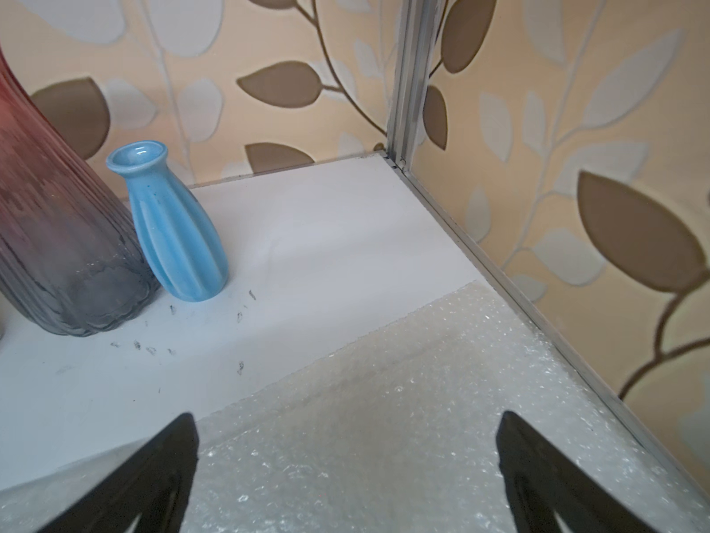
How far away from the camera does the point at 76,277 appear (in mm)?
217

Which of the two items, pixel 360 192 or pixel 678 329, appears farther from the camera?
pixel 360 192

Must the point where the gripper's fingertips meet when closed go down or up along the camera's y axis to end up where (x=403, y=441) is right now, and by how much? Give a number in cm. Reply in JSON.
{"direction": "down", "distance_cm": 6.3}

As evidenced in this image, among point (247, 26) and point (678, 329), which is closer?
point (678, 329)

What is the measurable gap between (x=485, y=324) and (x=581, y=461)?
106mm

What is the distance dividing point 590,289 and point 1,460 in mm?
460

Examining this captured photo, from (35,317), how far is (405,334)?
0.976 ft

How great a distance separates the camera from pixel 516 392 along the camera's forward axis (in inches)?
9.35

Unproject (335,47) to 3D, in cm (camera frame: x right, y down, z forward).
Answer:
(-2.6, -27.1, 39.2)

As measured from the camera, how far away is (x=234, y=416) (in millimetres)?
214

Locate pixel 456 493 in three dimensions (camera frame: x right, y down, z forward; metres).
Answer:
(0.063, 0.132, 0.192)

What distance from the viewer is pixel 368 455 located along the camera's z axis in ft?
0.662

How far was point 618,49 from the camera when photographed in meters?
0.218

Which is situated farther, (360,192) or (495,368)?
(360,192)

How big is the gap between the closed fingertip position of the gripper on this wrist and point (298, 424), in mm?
134

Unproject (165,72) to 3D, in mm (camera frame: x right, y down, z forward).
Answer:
(-222, -212, 334)

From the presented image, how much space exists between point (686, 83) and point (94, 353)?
0.460 m

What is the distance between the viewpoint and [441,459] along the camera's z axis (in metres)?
0.203

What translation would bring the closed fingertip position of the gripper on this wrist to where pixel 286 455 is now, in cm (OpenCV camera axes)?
(-4.2, 6.9, 10.3)

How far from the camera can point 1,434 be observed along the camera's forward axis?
0.650 ft

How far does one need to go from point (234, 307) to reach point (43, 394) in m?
0.148

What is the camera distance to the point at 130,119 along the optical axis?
346 mm

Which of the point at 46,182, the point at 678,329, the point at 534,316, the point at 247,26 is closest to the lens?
the point at 46,182

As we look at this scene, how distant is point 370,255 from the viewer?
0.334 metres

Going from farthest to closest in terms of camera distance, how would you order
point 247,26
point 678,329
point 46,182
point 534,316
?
point 247,26
point 534,316
point 678,329
point 46,182

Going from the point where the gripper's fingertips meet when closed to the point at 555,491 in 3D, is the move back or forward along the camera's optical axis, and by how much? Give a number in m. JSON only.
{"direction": "back", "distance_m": 0.022}

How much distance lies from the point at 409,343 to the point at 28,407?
0.971ft
